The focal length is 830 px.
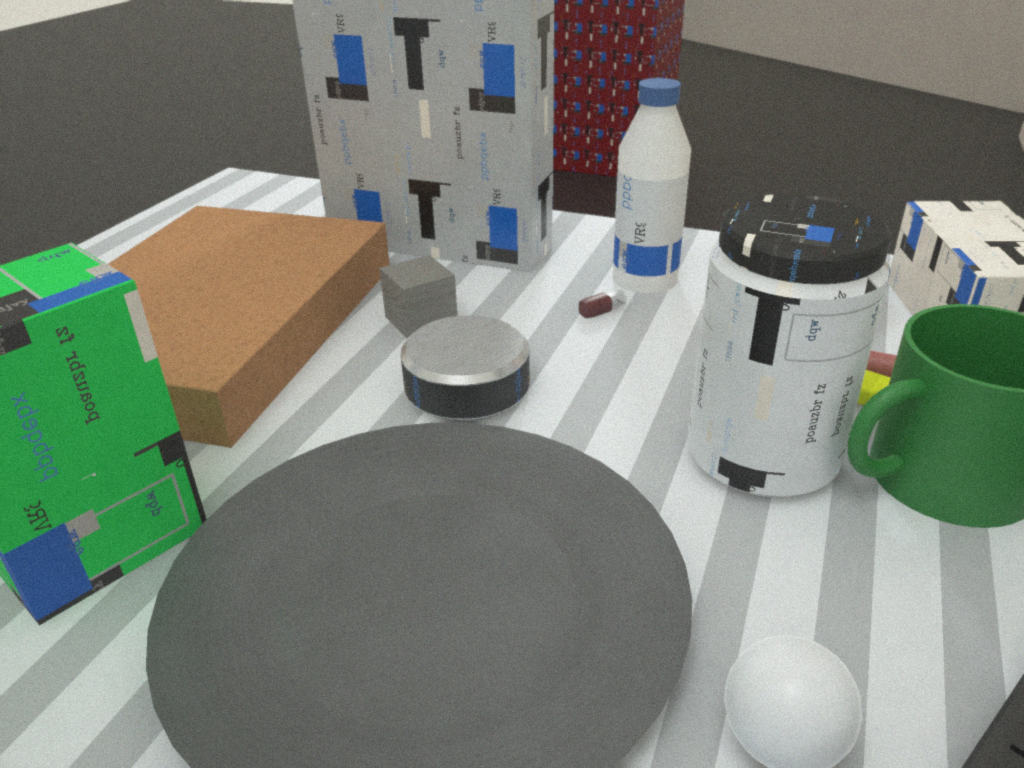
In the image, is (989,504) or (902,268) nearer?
(989,504)

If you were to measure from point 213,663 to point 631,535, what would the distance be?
208mm

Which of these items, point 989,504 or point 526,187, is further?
point 526,187

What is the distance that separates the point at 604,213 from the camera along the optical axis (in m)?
2.448

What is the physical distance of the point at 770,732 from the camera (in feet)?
1.017

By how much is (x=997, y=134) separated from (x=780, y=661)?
3.278 m

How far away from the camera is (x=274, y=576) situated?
1.379ft

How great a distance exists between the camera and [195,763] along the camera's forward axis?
12.84 inches

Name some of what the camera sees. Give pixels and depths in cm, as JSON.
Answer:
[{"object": "jar", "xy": [785, 341], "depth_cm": 40.9}, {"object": "mug", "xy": [951, 418], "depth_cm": 42.2}]

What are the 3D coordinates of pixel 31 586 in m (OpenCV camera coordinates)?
(-0.226, 0.095, 0.393)

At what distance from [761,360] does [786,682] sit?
16.6 cm

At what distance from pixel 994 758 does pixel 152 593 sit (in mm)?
382

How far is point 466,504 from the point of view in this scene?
464mm

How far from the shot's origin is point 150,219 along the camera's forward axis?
829 mm

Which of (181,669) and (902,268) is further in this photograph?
(902,268)

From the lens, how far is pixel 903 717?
13.92 inches

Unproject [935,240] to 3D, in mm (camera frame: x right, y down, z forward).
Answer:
(304, -103, 599)

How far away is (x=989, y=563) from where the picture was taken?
1.396ft
